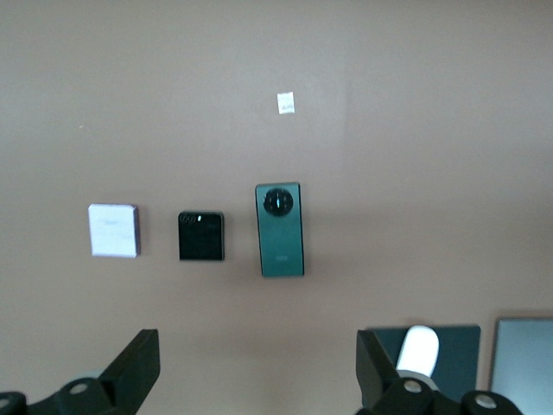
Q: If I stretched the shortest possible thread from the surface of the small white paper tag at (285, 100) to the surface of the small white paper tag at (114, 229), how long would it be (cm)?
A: 27
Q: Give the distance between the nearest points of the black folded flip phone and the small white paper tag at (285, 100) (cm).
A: 18
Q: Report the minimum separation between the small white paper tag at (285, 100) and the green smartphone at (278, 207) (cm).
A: 11
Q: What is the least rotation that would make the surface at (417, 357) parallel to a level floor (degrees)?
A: 5
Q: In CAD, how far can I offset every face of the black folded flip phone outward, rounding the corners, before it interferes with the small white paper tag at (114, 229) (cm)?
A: 6
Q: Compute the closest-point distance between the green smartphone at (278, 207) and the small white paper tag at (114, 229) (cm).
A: 19
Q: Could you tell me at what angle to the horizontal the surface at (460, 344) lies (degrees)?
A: 0
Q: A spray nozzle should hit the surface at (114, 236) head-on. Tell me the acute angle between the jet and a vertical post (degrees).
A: 2
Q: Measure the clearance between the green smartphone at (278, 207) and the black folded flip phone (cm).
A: 5
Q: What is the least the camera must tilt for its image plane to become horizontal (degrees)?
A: 10
